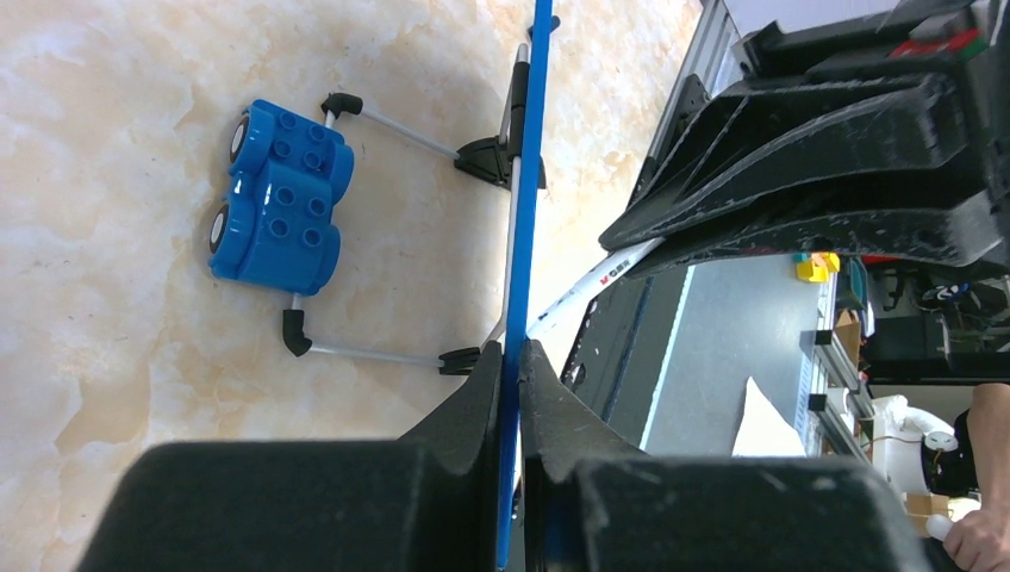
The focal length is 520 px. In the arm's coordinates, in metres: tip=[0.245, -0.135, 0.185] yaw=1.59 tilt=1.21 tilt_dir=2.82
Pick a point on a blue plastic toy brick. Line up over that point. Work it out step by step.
Blue plastic toy brick: at (275, 237)
Where the gripper would land: (301, 372)
Error right in the image: about -0.033 m
Error up in the image: about 0.059 m
Image right, in the arm's axes = (cos(yaw), sin(yaw)) = (cos(1.59), sin(1.59)) = (-0.019, 1.000)
Image up, in the arm's axes = (-sin(yaw), cos(yaw)) = (-1.000, -0.019)
Move = error right * image right + error up * image up = -0.033 * (-0.019, 1.000) + 0.059 * (-1.000, -0.019) = (-0.058, -0.034) m
New position = tip + move = (0.245, -0.135) + (-0.058, -0.034) = (0.187, -0.169) m
Length of the move = sqrt((-0.058)^2 + (-0.034)^2) = 0.067 m
Already lined up (within 0.02 m)? 0.067 >= 0.02, so no
